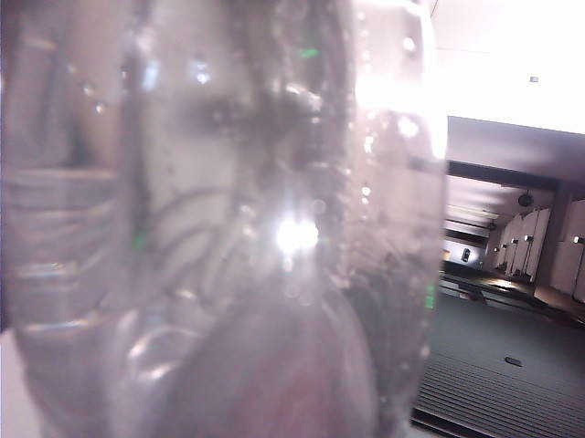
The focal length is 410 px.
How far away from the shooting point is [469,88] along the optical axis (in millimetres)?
3808

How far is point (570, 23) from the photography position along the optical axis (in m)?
3.682

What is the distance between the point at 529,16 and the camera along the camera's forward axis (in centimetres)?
378.3

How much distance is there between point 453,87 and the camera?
3.844 meters

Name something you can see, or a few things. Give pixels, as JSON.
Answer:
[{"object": "bottle", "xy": [229, 229]}]

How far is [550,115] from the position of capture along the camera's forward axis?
3.624m

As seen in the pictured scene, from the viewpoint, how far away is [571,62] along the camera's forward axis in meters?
3.645
